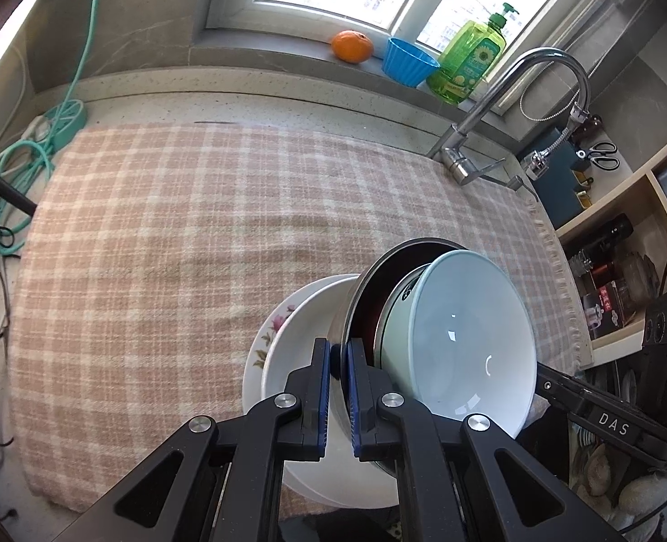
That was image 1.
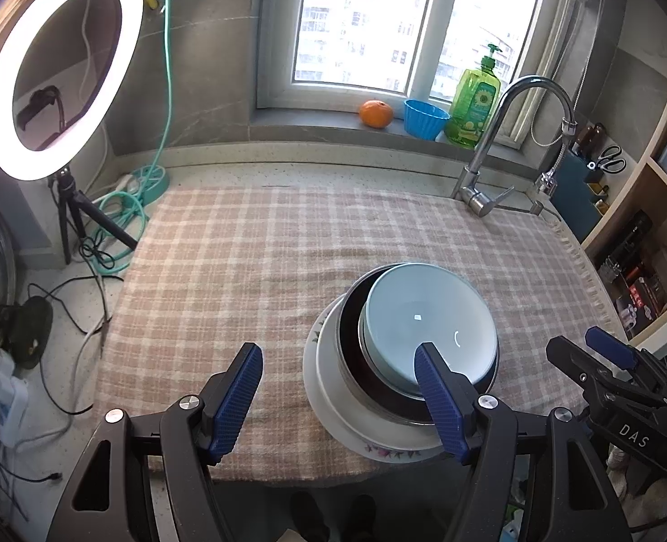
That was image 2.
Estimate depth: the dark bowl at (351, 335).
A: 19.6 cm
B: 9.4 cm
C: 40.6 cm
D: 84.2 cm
A
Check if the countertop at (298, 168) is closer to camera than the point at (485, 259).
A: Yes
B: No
B
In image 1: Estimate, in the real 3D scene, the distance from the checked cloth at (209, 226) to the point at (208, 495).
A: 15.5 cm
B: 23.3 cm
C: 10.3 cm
B
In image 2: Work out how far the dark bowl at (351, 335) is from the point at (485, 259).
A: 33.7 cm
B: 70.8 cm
A
